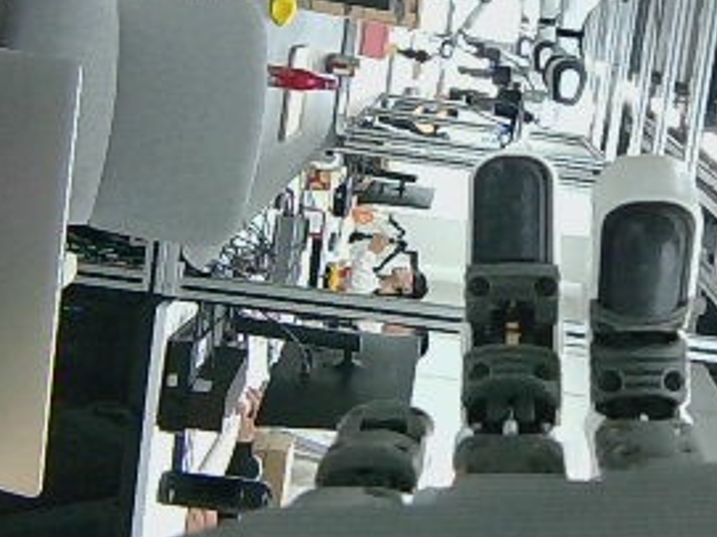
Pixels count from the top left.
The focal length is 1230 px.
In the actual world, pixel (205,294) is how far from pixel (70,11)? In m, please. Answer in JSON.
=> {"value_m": 0.581}
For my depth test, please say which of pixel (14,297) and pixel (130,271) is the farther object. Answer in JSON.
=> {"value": "pixel (130,271)"}
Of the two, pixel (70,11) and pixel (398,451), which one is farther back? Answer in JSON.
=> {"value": "pixel (70,11)"}
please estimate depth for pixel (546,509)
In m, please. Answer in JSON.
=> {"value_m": 0.160}
